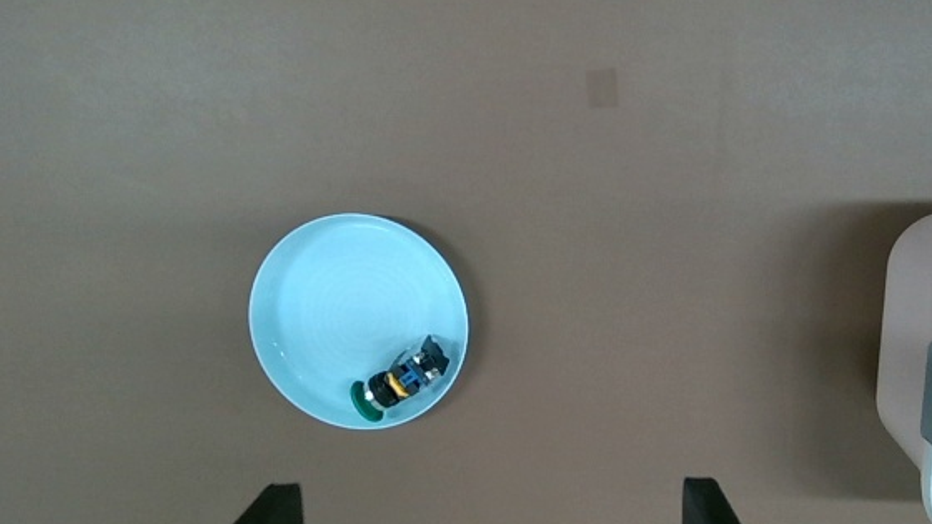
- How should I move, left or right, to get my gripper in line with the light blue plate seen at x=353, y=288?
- For alignment with the light blue plate, the direction of travel is left.
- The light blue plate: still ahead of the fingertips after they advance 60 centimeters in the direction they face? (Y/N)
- N
